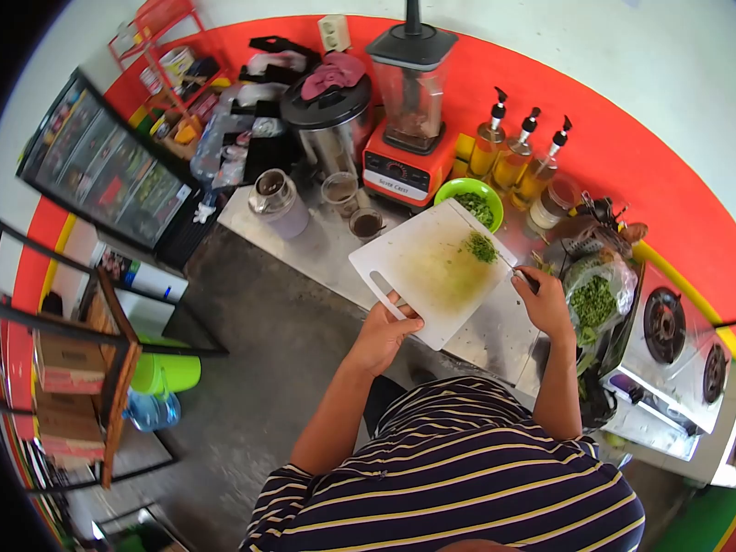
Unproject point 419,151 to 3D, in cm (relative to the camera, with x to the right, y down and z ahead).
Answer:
(10.9, -27.7, 57.7)

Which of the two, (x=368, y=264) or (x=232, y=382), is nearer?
(x=368, y=264)

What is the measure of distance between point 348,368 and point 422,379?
44.09 inches

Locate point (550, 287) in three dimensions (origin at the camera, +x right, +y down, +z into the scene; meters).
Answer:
(0.290, 0.018, 0.385)

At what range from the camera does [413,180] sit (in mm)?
606

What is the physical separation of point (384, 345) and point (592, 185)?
616 millimetres

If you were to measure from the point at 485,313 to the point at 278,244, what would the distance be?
59.8 centimetres

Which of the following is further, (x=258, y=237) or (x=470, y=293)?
(x=258, y=237)

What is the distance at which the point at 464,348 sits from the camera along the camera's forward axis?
2.008ft

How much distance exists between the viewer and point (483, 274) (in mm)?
501

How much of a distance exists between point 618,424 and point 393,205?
89.9 cm

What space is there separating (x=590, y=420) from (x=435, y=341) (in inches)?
19.13

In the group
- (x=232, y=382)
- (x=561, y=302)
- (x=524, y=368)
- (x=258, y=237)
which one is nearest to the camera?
(x=561, y=302)

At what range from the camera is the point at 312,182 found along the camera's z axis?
2.353ft

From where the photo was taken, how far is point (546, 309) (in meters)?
0.38

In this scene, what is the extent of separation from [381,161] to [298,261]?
1.089 ft

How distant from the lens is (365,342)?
401 millimetres

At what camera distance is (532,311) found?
40.4 cm

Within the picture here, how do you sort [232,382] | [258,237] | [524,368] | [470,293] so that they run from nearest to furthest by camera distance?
[470,293]
[524,368]
[258,237]
[232,382]

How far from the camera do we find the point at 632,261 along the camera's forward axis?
0.55m

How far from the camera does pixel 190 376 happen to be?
138.4cm

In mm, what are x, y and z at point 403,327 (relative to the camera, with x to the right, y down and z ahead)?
(52, 75, 408)

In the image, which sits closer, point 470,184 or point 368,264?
point 368,264
